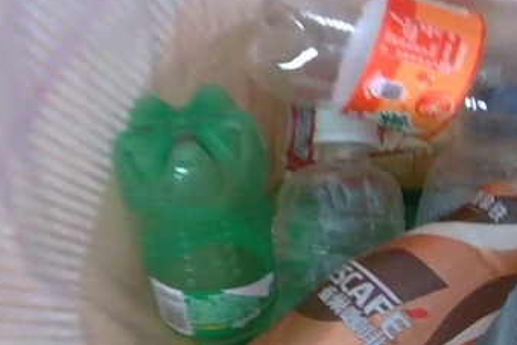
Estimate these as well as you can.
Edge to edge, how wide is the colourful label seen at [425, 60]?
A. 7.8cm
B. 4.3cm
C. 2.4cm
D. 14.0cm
B
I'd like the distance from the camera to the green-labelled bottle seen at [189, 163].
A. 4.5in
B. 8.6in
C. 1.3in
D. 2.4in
B
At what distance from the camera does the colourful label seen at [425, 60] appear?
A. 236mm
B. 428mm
A
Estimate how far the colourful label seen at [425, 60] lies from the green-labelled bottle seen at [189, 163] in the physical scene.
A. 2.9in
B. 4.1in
B
